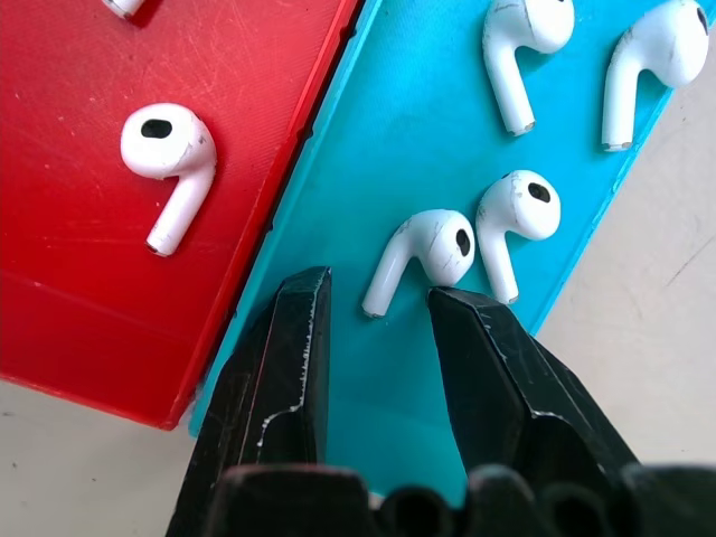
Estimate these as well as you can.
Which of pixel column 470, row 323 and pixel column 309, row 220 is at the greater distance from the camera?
Pixel column 309, row 220.
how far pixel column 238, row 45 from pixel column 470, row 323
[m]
0.071 metres.
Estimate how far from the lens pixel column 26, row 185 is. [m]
0.091 metres.
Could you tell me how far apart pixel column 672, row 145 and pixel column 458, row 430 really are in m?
0.086 metres.
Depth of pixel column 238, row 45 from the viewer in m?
0.089 metres.
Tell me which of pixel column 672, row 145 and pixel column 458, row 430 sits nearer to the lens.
Pixel column 458, row 430.
